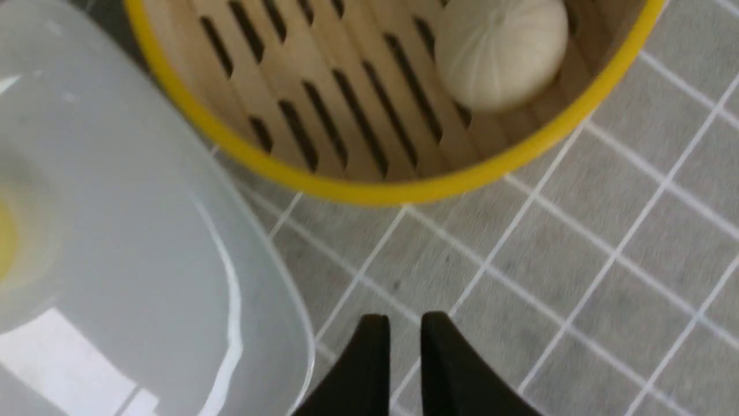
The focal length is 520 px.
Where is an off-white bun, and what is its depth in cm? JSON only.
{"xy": [500, 52], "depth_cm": 20.1}
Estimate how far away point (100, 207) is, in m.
0.27
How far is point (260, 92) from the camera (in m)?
0.24
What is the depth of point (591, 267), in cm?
26.1
